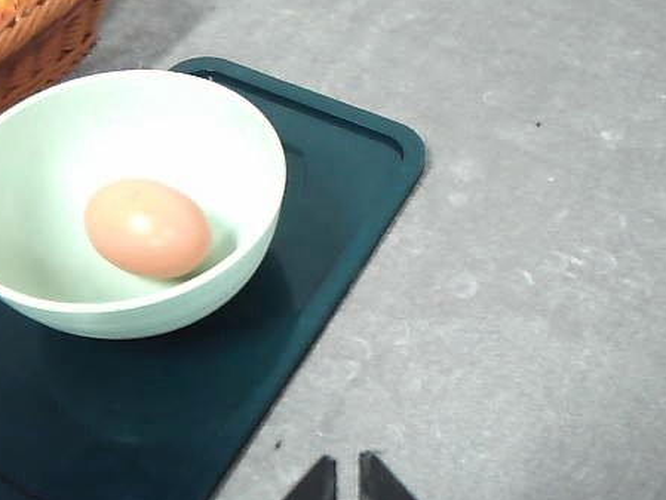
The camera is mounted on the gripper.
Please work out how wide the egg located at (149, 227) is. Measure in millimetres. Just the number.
52
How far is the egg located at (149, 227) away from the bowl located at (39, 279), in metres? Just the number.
0.050
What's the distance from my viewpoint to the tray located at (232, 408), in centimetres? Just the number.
27.9
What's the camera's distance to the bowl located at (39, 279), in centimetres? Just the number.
27.6
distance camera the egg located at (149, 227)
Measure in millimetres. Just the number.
274
